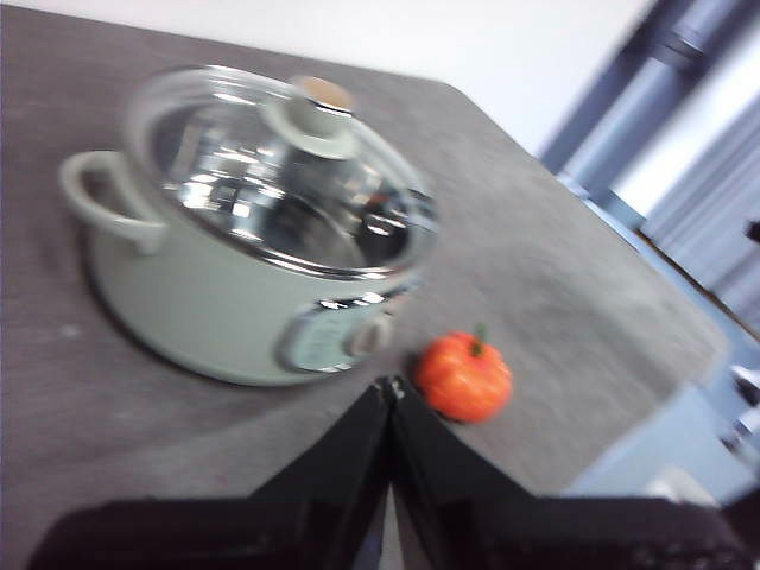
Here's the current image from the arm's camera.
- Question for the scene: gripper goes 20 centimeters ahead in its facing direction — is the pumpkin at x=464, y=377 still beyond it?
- yes
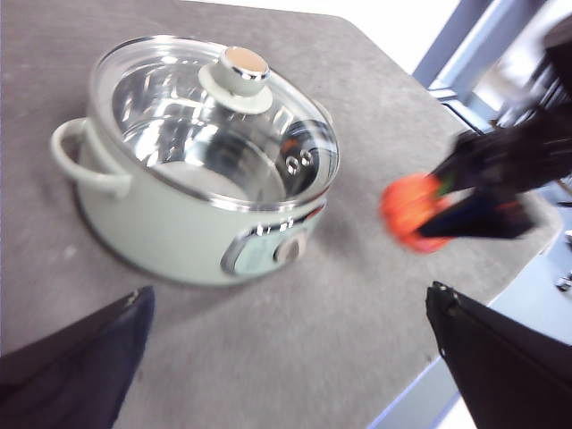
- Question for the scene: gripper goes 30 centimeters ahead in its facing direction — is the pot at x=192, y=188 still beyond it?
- no
